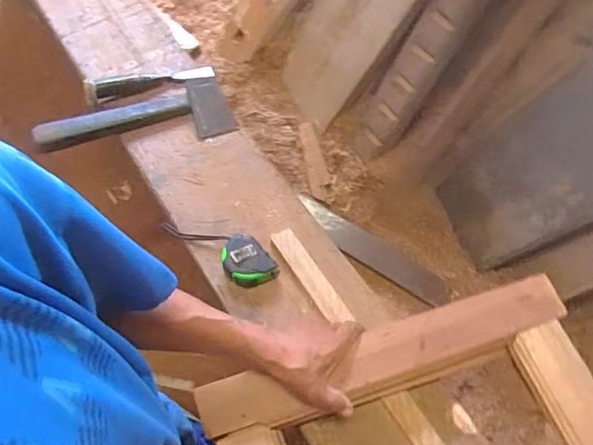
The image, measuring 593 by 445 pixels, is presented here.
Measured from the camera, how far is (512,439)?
1.20m

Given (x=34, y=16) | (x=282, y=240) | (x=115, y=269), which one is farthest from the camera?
(x=34, y=16)

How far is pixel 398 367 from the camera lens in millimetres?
636

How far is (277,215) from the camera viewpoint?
81.3 centimetres

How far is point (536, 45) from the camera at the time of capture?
1.23 metres

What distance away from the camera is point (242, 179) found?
84.4 centimetres

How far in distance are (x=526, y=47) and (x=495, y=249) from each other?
1.635 ft

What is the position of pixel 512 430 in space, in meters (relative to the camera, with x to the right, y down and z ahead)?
(0.506, 0.489, 1.210)

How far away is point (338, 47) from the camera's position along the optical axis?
1330 millimetres

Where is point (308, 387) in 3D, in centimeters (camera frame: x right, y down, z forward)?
(1.3, 18.9, 57.5)

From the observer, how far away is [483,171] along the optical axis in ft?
4.26

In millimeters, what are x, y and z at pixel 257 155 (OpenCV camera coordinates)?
(-68, -117, 870)

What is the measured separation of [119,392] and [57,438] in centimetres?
8.6

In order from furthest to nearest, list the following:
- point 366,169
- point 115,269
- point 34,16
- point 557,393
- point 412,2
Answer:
1. point 34,16
2. point 366,169
3. point 412,2
4. point 557,393
5. point 115,269

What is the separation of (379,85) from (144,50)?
0.58 m

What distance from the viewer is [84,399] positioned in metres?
0.30

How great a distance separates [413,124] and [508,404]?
704 mm

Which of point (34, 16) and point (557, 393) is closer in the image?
point (557, 393)

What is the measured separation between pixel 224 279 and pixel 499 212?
2.434 feet

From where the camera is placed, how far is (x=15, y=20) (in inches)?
69.00

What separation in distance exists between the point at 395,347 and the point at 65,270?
45.8 centimetres

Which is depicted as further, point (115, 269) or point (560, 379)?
point (560, 379)

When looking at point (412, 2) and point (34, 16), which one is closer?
point (412, 2)
